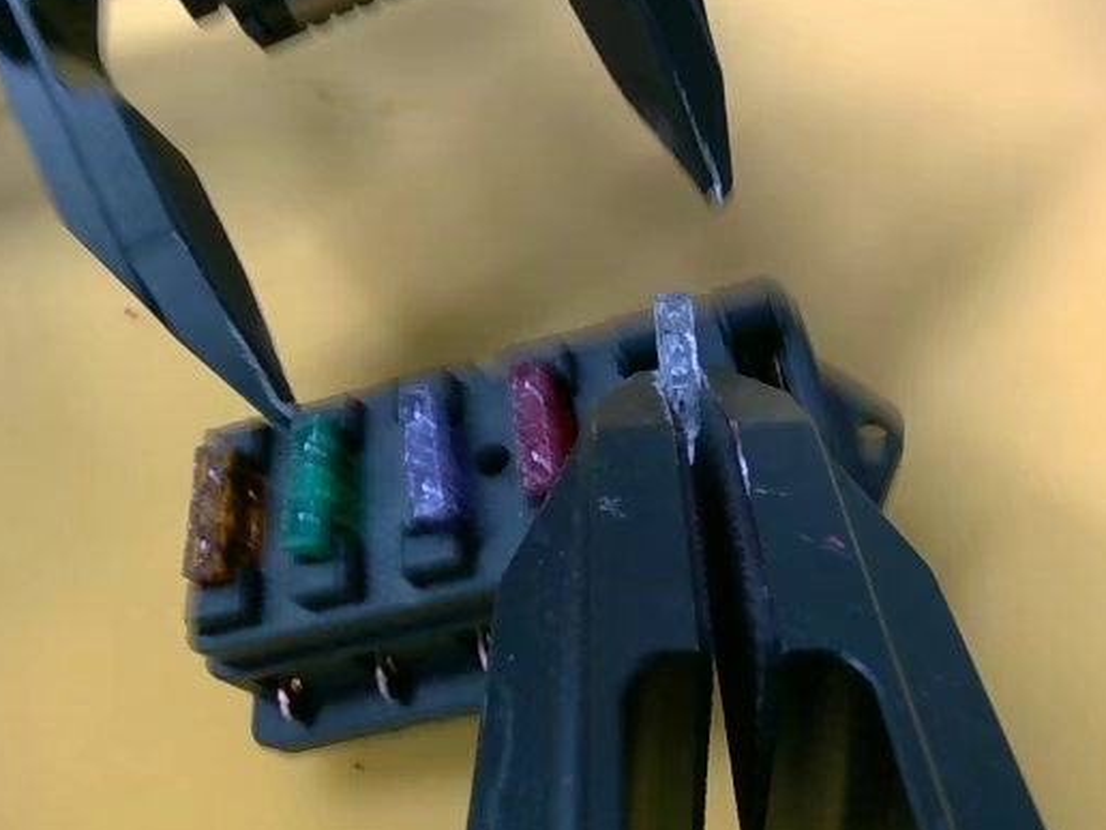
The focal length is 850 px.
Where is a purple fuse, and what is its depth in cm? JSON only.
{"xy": [429, 462], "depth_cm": 11.7}
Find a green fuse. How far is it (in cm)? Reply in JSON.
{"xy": [320, 498], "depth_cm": 11.6}
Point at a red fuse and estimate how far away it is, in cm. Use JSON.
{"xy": [545, 419], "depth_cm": 11.9}
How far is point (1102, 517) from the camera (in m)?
0.143
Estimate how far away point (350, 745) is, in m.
0.133
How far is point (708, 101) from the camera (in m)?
0.137
